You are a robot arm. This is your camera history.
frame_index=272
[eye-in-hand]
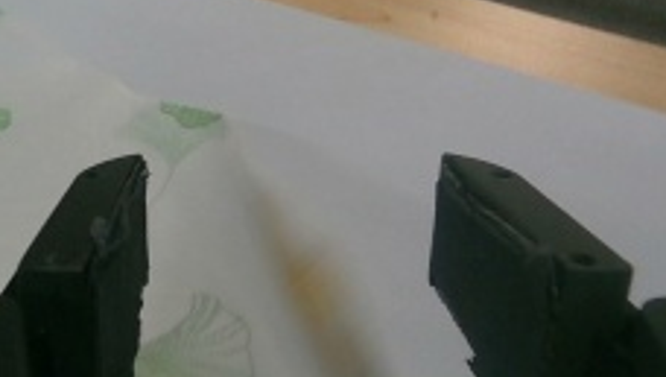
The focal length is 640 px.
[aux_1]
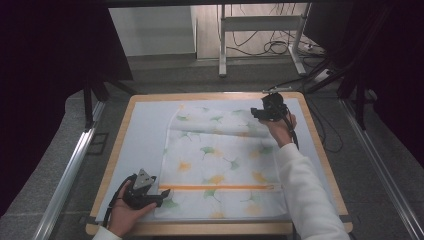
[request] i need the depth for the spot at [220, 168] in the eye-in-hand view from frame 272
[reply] 240 mm
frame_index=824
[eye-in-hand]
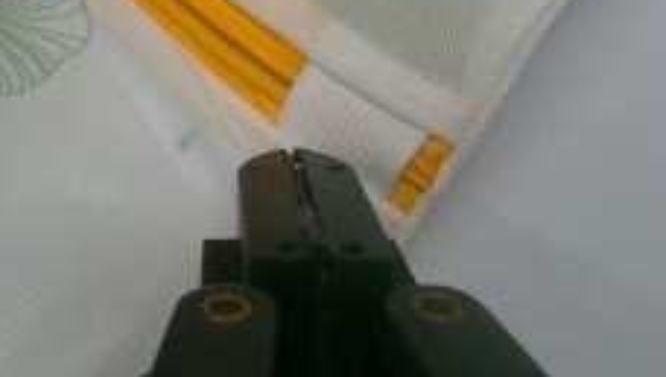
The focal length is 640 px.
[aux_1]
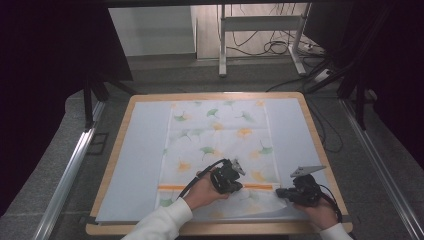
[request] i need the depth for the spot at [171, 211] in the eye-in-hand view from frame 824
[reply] 102 mm
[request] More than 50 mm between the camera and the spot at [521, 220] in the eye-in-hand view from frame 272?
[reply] yes
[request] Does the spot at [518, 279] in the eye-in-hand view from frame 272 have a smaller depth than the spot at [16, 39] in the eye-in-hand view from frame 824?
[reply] yes
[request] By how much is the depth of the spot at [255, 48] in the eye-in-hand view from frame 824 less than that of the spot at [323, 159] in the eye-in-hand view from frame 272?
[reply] 130 mm
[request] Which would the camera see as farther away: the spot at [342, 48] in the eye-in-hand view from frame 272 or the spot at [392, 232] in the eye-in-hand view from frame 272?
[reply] the spot at [342, 48] in the eye-in-hand view from frame 272
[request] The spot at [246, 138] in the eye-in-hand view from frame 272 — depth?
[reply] 249 mm
